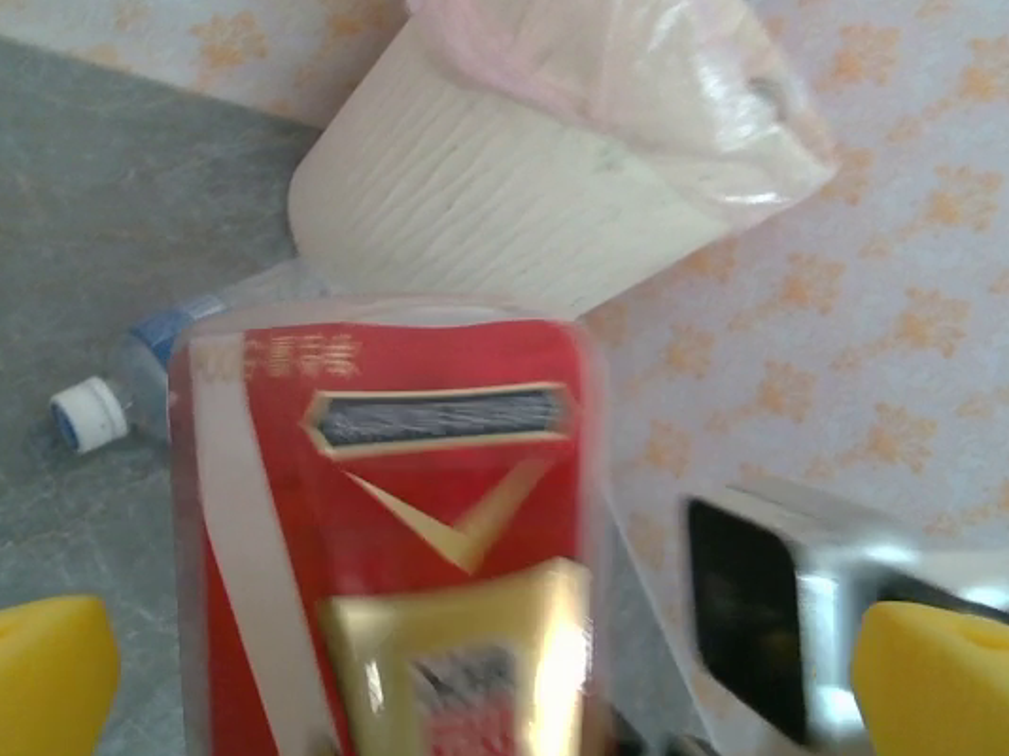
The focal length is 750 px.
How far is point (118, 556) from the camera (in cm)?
34.4
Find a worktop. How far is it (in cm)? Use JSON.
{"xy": [50, 152], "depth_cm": 42.3}
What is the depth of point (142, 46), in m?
0.501
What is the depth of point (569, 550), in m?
0.094
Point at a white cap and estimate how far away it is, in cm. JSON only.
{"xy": [87, 412], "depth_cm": 33.6}
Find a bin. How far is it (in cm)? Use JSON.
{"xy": [503, 171], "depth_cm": 40.4}
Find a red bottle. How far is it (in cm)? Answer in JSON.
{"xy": [390, 549], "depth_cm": 8.9}
